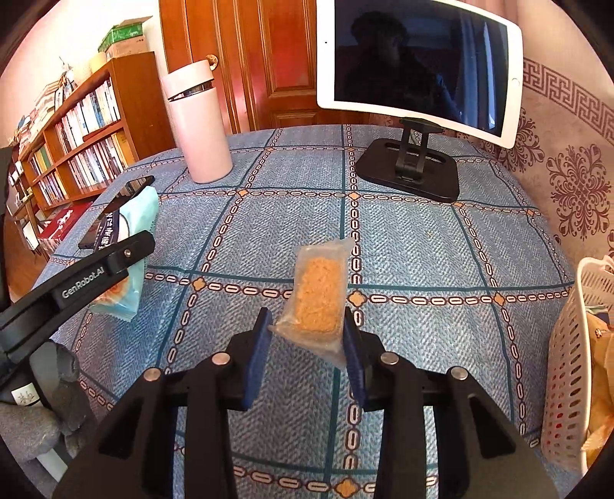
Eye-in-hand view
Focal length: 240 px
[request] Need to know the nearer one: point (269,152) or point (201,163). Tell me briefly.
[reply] Point (201,163).
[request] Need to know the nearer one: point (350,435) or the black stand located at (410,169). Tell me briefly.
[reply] Point (350,435).
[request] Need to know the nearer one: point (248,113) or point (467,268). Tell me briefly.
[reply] Point (467,268).
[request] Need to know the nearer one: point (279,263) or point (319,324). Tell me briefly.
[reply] Point (319,324).
